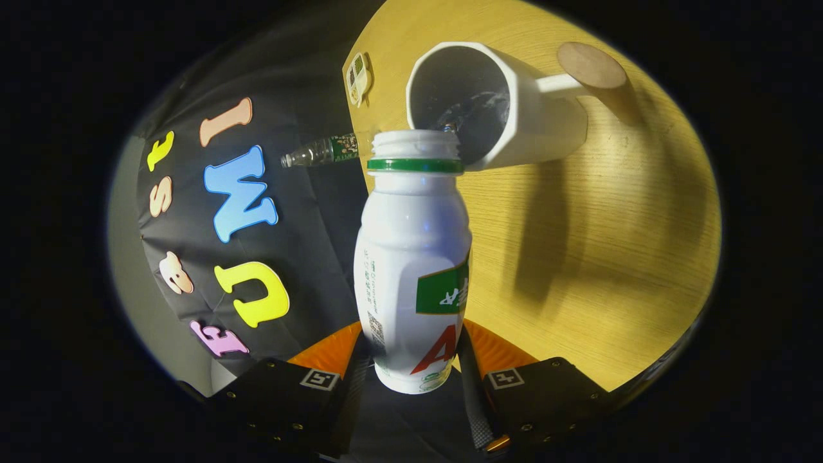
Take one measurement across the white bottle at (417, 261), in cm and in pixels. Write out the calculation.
Physical size ≈ 4.9 cm
Edge pixels: (354, 256), (469, 266)
Size in pixels = √((469 − 354)² + (266 − 256)²) = 115 px
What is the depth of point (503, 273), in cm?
26.9
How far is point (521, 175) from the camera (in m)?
0.18
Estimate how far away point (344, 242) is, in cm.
72.6
